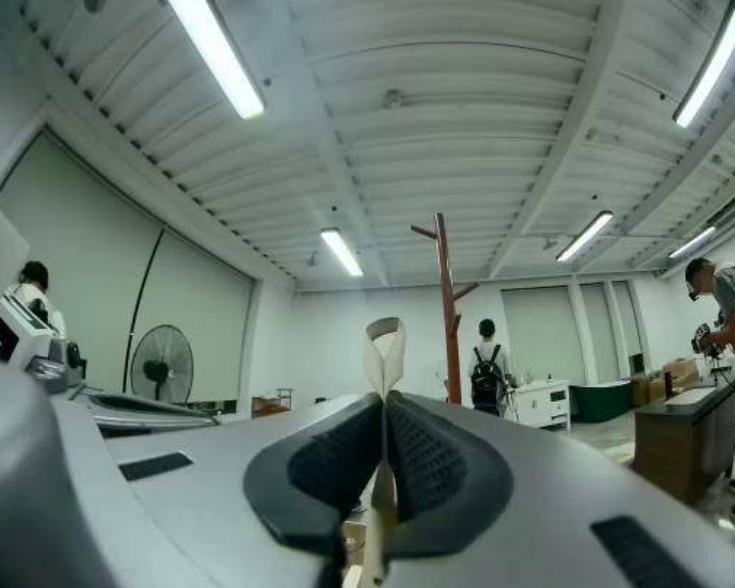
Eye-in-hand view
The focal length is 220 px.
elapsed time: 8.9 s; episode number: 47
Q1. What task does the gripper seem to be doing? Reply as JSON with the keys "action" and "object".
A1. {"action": "holding between its fingers", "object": "looped cream-colored strip"}

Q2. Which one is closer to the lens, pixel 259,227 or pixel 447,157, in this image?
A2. It looks like pixel 447,157 is nearer.

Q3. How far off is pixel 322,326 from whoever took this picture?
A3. Approximately 5.25 m.

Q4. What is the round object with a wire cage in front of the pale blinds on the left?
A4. It is a large electric fan.

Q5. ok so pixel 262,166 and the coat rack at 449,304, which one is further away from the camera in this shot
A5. I'd go with pixel 262,166.

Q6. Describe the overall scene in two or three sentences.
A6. A robot gripper with dark, textured finger pads is holding a cream-colored strip in a large room with pale walls. Three people are in the room, along with a fan, a reddish-brown wooden stand with pegs and some furniture. Long bright lights hang from a white, ridged ceiling.

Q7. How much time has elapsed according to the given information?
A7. The elapsed time is 8.9 s.

